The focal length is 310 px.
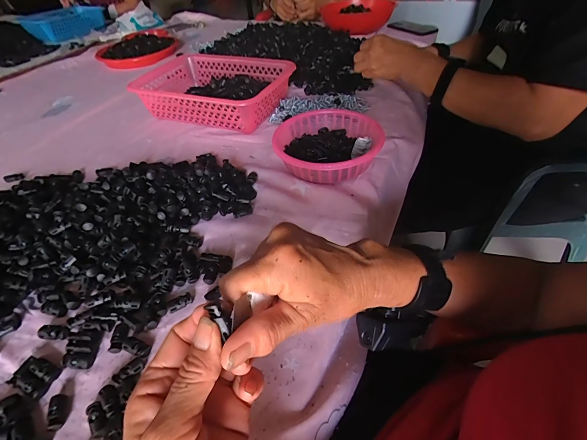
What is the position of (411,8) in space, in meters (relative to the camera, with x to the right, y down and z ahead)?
(0.678, -1.215, 1.805)

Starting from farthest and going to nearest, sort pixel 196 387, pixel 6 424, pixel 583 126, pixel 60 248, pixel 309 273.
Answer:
pixel 583 126, pixel 60 248, pixel 6 424, pixel 309 273, pixel 196 387

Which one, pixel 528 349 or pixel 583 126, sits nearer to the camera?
pixel 528 349

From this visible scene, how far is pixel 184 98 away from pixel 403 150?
1.336ft

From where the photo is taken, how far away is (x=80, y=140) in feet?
2.036

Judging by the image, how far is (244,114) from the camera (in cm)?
55.9

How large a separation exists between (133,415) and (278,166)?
1.313ft

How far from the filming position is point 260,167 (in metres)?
0.515

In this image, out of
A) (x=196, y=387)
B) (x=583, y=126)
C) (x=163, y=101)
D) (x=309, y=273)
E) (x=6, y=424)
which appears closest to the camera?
(x=196, y=387)

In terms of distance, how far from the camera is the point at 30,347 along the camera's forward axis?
320 mm

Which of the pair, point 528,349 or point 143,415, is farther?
point 528,349

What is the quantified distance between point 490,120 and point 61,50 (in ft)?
4.174

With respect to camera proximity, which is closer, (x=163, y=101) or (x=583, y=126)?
(x=583, y=126)

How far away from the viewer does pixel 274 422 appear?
0.849 feet

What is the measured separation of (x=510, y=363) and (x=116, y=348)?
33.9 centimetres

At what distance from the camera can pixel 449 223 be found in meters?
0.633

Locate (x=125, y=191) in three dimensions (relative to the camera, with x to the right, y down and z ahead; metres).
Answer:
(-0.231, -0.039, 0.433)

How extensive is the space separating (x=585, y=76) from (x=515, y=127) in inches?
3.80

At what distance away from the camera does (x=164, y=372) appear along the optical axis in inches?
7.47

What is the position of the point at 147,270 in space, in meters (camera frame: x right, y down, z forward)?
(-0.171, 0.060, 0.368)

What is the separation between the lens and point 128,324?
1.063 feet

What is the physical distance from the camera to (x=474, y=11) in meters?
1.788

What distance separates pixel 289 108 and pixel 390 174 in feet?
0.826
